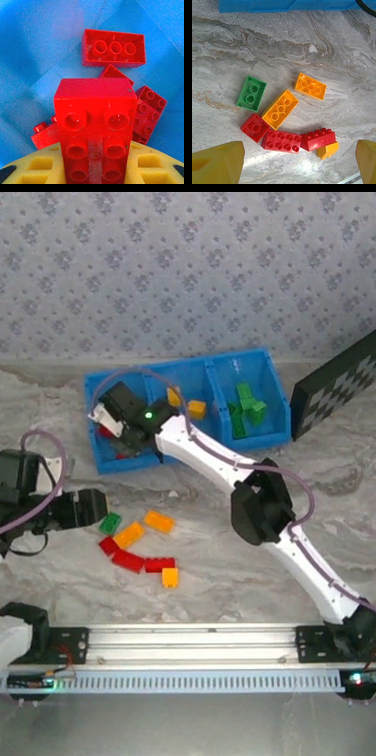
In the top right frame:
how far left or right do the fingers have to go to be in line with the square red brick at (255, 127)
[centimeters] For the square red brick at (255, 127): 6.7 cm left.
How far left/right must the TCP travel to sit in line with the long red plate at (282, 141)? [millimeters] For the long red plate at (282, 141): 28 mm left.
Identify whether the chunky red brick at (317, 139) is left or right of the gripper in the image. Right, that's it.
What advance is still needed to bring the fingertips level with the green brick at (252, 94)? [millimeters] Around 140 mm forward.
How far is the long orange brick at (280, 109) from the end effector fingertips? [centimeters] About 16.2 cm straight-line.
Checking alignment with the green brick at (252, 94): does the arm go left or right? For the green brick at (252, 94), it's left.
